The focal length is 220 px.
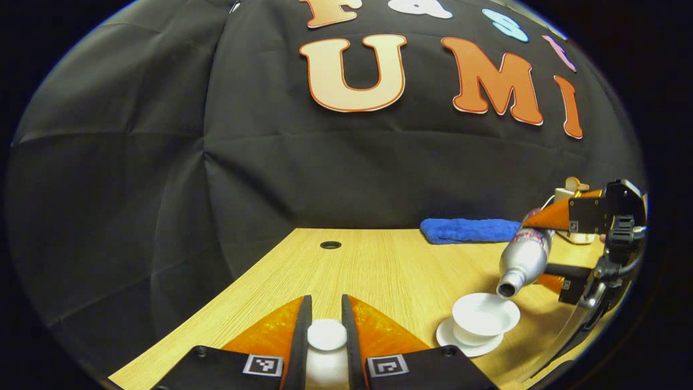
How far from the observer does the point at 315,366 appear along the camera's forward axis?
6.8 cm

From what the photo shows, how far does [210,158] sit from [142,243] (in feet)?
1.165

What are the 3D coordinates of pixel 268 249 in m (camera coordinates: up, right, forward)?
(-0.204, -0.253, 0.652)

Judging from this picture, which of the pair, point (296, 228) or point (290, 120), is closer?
point (290, 120)

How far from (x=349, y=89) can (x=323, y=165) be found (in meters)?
0.273

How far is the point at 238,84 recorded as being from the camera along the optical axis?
53.1 centimetres

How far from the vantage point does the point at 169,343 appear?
11.9 centimetres

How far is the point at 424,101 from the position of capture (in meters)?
0.529

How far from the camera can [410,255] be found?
463mm

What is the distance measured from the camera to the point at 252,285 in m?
0.306

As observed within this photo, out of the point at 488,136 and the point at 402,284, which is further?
the point at 488,136

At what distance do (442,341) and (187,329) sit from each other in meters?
0.297

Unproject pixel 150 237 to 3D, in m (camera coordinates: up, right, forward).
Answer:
(-0.103, -0.449, 0.334)

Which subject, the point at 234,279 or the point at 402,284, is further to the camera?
the point at 234,279

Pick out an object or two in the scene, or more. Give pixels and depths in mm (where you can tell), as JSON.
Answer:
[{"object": "open white teacup", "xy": [485, 315]}, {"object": "white teacup lid", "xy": [327, 333], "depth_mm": 90}, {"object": "blue cloth", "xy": [469, 230], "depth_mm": 507}, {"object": "wooden table", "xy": [362, 264], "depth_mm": 425}]

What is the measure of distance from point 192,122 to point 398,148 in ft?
1.964

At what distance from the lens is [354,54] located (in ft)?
1.723

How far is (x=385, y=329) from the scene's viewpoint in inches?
3.56
